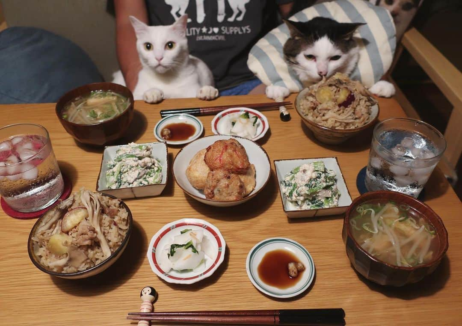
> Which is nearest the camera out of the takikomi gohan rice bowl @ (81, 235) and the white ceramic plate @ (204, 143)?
the takikomi gohan rice bowl
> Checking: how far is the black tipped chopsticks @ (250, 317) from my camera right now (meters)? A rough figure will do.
0.45 meters
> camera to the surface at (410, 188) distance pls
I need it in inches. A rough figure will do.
22 inches
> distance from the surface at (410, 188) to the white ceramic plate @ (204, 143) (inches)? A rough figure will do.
11 inches
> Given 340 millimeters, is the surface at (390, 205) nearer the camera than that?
no
